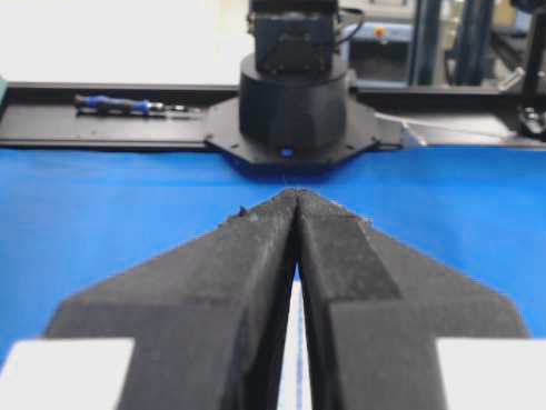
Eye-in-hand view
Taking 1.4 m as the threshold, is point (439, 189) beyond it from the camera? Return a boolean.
false
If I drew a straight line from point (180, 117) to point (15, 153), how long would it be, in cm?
20.3 cm
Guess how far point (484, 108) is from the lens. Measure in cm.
94.7 cm
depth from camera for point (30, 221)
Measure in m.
0.696 m
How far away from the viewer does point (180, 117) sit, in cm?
89.4 cm
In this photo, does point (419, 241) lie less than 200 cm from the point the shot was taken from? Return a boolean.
true
